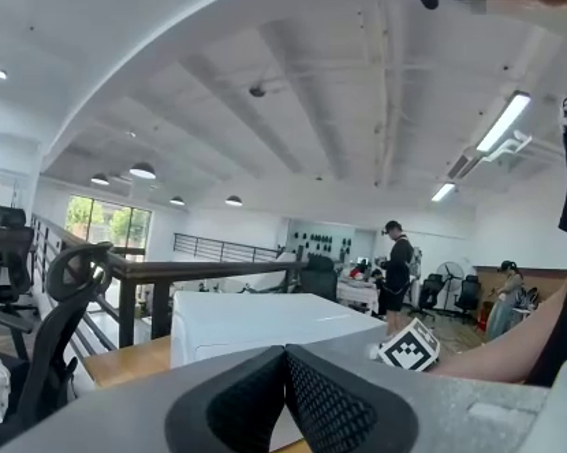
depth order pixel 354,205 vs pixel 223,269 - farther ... Pixel 354,205.
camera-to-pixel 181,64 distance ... 8 feet.
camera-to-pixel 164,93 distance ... 11 feet.
